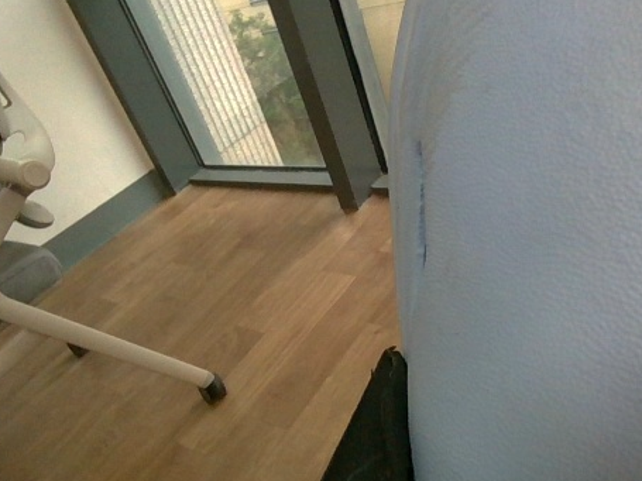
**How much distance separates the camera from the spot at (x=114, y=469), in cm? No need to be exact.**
The depth is 92 cm.

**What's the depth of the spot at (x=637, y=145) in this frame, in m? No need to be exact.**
Maybe 0.06 m.

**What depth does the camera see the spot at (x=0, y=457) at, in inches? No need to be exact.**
That's 41 in.

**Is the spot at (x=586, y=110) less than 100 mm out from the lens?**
Yes.

